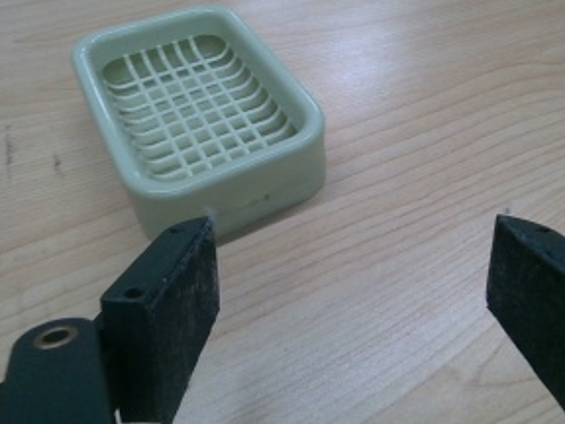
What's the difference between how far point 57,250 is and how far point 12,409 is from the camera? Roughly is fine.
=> about 126 mm
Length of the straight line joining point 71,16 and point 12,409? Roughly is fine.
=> about 299 mm
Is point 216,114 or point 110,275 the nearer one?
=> point 110,275
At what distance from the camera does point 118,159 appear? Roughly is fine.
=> about 164 mm
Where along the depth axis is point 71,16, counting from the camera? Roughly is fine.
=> about 289 mm
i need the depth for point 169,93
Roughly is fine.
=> about 217 mm
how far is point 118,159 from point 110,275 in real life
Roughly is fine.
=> about 46 mm
